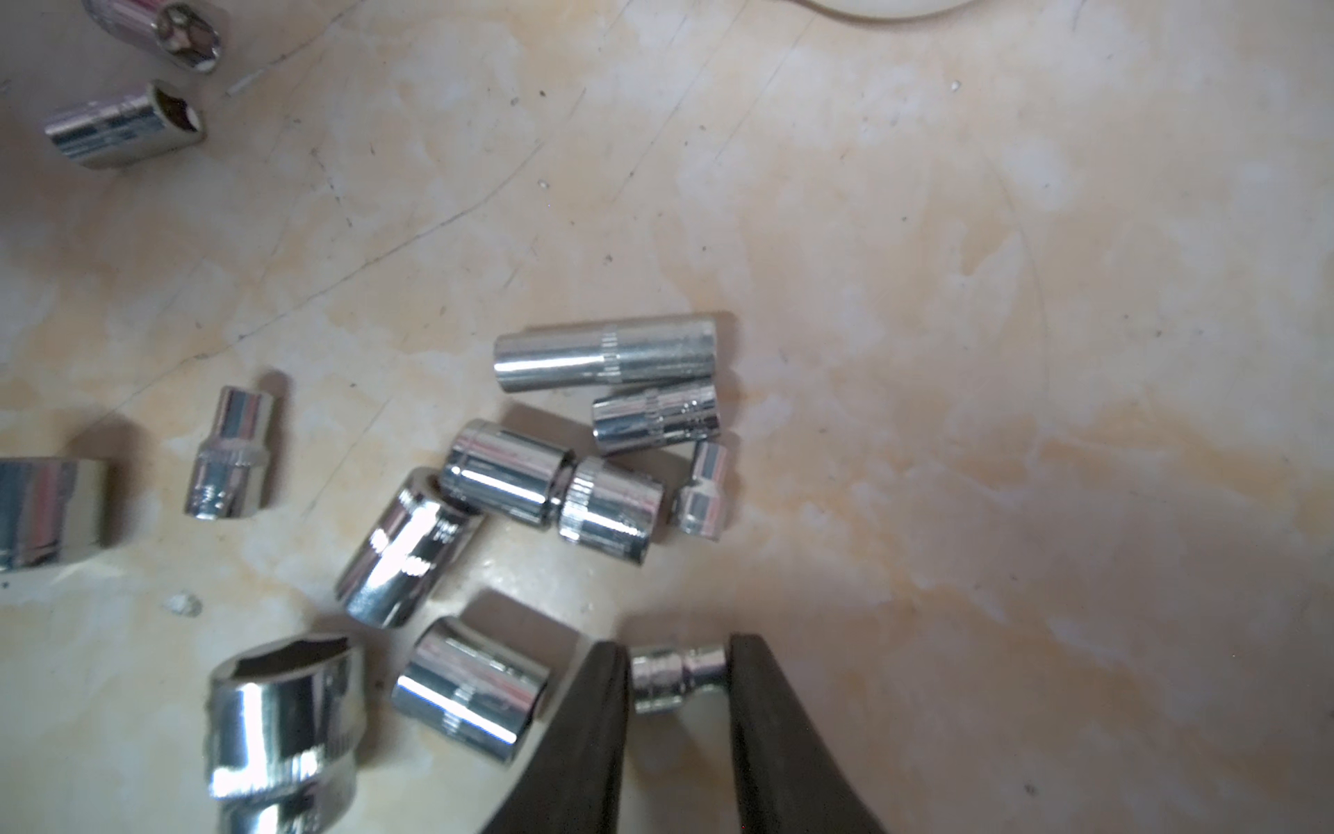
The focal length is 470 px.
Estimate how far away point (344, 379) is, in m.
0.109
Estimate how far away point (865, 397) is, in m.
0.102
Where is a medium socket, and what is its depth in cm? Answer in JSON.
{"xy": [641, 349], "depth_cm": 9.6}
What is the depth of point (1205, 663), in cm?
9.5
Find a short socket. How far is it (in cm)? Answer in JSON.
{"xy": [424, 531], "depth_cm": 9.0}
